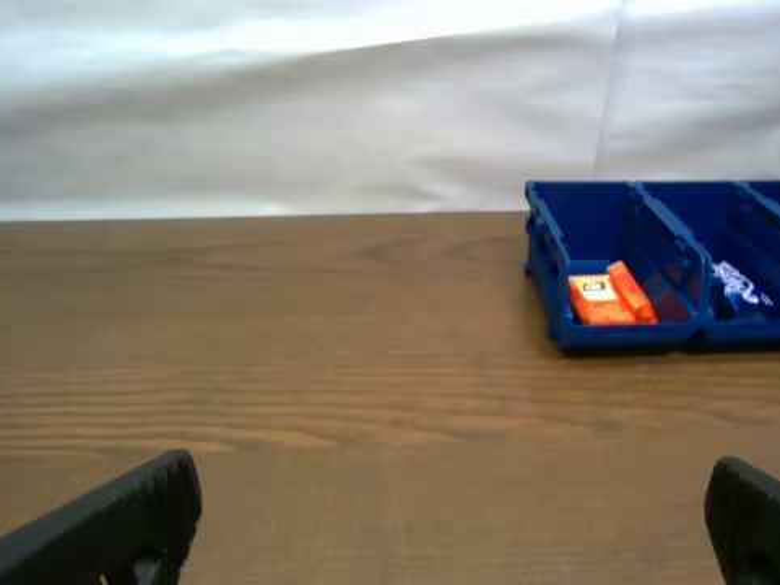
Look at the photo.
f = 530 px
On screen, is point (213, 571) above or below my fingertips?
below

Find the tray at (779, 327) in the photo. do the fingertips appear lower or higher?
lower

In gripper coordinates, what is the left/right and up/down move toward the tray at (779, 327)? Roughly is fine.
right: 9 inches, down: 5 inches

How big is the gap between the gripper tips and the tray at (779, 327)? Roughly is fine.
about 14 inches

